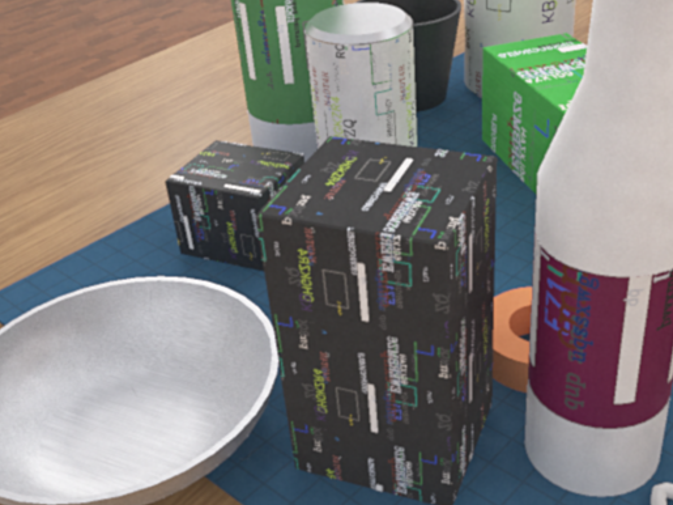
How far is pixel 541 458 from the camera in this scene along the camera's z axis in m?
0.374

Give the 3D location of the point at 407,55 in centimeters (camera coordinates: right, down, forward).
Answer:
(4.3, -12.0, 52.6)

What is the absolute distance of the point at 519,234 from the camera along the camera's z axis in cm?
53.8

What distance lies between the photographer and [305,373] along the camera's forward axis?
35.7 centimetres

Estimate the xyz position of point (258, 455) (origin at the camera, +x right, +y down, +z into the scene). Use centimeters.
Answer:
(-3.6, 9.3, 40.4)

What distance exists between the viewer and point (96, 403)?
1.438 ft

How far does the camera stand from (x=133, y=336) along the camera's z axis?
0.464 m

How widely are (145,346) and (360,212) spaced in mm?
194

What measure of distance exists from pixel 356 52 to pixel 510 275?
15.9 centimetres

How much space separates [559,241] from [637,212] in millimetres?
31

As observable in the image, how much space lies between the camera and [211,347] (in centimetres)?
45.2

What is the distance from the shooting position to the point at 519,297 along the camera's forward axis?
17.88 inches

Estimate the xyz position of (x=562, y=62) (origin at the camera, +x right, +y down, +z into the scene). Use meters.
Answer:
(0.152, -0.128, 0.576)

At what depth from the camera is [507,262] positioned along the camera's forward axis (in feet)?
1.689

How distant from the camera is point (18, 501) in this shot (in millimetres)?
346

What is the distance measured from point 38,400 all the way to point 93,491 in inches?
2.68
